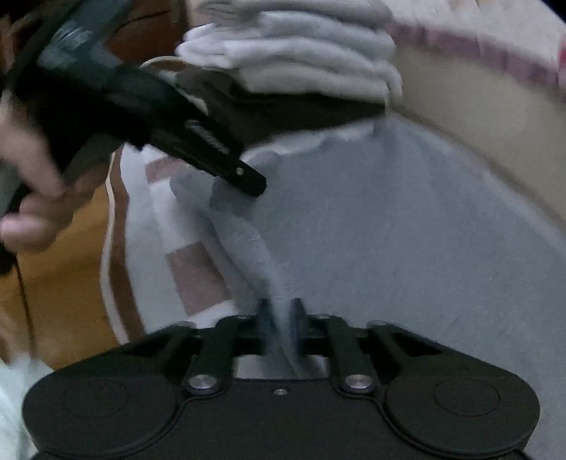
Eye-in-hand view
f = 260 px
Find the difference in distance from the camera, point [360, 97] versus point [161, 251]. The range offset of point [360, 97] beyond point [161, 251] is 4.7 inches.
Where in the image can you see any garment? Don't guess: give 'None' if it isn't shown. [406, 247]
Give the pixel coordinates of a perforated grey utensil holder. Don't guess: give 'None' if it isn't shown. None
